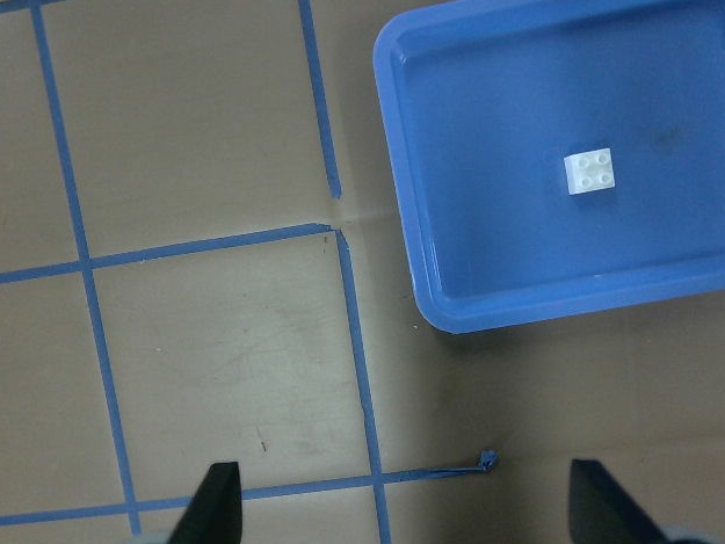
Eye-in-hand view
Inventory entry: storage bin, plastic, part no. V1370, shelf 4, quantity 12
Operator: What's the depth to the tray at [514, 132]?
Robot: Around 18.2 inches.
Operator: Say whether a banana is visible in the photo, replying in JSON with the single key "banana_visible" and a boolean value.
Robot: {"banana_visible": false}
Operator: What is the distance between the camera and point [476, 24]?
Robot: Around 17.3 inches.
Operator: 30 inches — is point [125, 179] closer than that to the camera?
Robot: Yes.
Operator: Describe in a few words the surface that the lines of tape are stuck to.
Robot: A flat, plain brownish-grey surface
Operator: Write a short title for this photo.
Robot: White block in a blue bin
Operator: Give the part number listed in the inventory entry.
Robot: V1370
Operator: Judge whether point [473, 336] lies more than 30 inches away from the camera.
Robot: No.
